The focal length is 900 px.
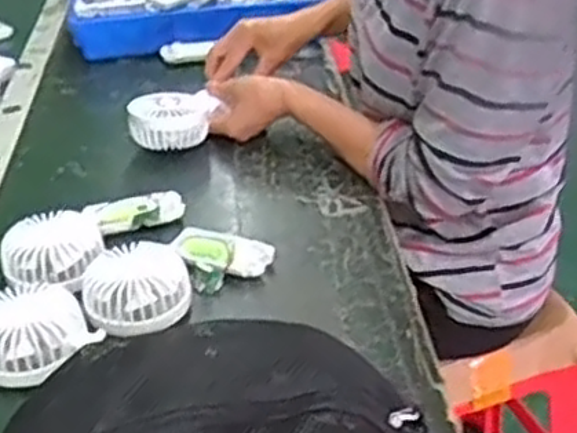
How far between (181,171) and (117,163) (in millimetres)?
71

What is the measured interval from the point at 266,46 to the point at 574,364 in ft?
1.765

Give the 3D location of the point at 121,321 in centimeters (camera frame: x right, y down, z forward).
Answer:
(-13.3, 8.5, 72.6)

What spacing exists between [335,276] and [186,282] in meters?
0.140

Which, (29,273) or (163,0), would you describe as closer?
(29,273)

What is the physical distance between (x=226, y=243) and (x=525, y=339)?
450 millimetres

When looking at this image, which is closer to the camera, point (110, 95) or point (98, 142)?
point (98, 142)

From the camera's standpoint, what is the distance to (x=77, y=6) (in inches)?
48.84

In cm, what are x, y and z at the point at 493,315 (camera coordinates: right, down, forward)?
(22.6, 10.8, 97.5)

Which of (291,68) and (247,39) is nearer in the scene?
(247,39)

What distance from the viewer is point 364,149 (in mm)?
913

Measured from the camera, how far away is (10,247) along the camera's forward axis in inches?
31.08

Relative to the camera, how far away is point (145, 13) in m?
1.231

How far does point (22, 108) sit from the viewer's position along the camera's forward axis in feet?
3.634

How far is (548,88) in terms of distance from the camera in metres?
0.851

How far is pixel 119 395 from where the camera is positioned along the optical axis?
0.583m

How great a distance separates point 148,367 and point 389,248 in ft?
1.011

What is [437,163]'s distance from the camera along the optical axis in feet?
2.806

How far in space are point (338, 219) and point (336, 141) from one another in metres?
0.113

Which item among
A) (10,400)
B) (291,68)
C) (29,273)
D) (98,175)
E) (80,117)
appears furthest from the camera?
(291,68)

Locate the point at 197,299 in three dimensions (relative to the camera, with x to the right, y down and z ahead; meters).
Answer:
(-0.078, 0.072, 0.779)

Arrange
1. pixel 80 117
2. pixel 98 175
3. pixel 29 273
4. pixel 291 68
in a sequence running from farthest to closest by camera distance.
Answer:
pixel 291 68 > pixel 80 117 > pixel 98 175 > pixel 29 273

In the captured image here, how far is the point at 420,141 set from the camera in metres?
0.856
